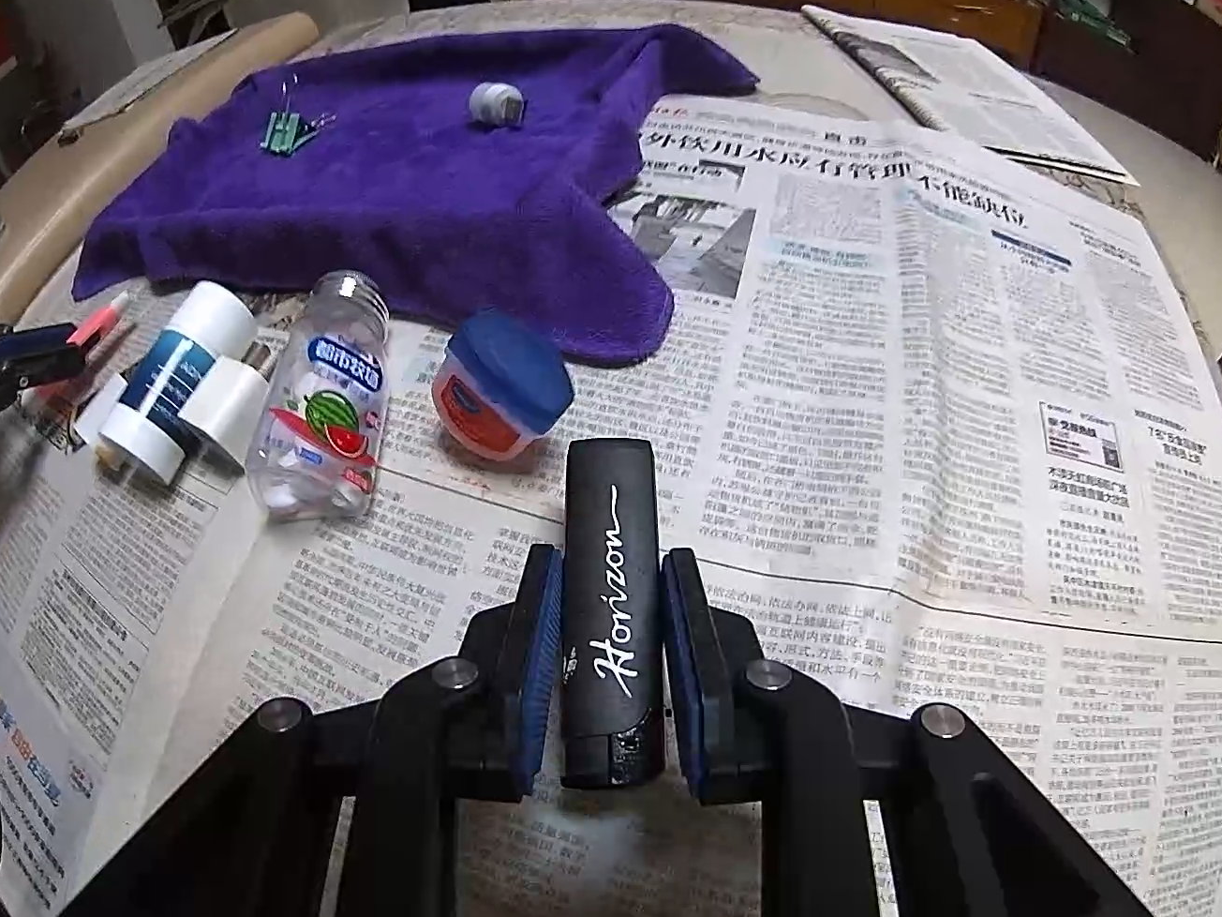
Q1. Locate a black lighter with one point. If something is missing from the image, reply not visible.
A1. (611, 605)

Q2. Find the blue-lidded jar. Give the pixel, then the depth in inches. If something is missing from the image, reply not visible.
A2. (501, 389), 5.7 inches

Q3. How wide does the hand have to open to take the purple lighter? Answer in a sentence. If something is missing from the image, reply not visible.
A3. not visible

